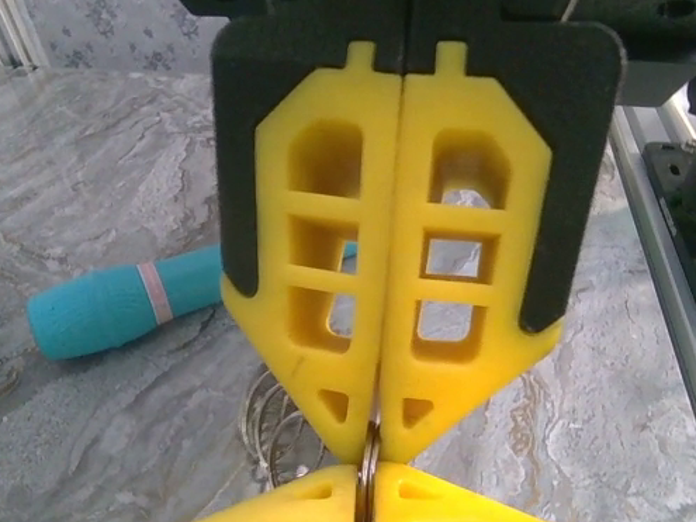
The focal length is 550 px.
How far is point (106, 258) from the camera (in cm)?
38.6
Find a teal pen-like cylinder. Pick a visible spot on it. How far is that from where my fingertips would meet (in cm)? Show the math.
Where the fingertips would meet: at (361, 495), depth ~ 9.3 cm
Teal pen-like cylinder: at (124, 308), depth ~ 30.1 cm
Forward = object depth - fingertip depth = 30.1 - 9.3 = 20.8 cm
Right of the fingertips ~ -12.7 cm
Down from the fingertips ~ -2.4 cm
Total distance = sqrt(forward**2 + right**2 + down**2) = sqrt(20.8**2 + (-12.7)**2 + (-2.4)**2) = 24.5 cm
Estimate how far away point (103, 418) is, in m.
0.288
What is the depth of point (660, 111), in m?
0.513
